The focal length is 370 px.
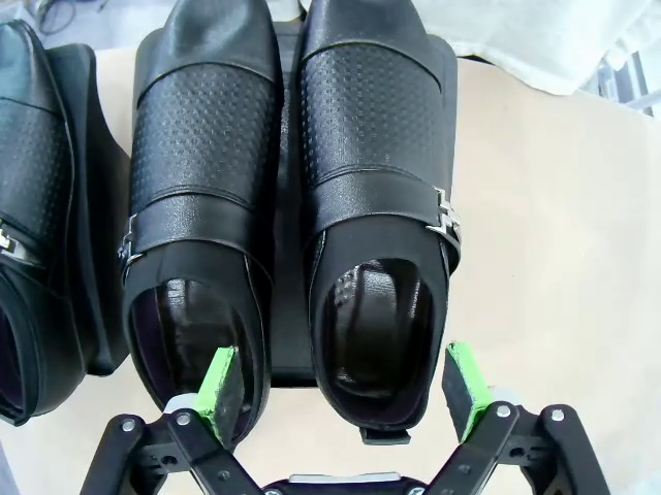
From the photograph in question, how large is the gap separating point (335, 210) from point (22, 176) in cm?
19.1

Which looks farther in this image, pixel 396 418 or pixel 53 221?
pixel 53 221

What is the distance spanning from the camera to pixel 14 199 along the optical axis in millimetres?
162

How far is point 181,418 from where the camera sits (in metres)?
0.091

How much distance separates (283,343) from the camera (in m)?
0.257

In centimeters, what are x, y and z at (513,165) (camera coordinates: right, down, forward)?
(18.9, -8.6, 34.6)

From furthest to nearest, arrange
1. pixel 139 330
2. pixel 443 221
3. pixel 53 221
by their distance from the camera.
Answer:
1. pixel 53 221
2. pixel 139 330
3. pixel 443 221

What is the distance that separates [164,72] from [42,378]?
19.6cm

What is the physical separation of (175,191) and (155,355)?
83 millimetres

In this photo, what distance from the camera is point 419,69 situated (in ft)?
0.522

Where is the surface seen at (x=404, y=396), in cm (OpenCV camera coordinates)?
(3.1, 6.1, 14.4)

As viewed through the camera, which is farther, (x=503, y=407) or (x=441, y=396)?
(x=441, y=396)

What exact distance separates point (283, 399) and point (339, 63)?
0.286 meters

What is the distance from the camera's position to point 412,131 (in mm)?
149

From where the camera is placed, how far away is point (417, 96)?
0.154m

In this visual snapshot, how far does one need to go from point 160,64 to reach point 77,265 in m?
0.148

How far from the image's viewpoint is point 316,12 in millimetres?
167

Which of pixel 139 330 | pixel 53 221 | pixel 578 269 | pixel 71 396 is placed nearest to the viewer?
pixel 139 330

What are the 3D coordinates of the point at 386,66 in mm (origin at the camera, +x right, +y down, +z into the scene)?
(25, -82, 152)

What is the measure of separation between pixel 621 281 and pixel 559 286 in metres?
0.113

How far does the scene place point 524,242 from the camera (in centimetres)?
34.7

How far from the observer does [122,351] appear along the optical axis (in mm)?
273

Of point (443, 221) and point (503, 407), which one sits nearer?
point (503, 407)
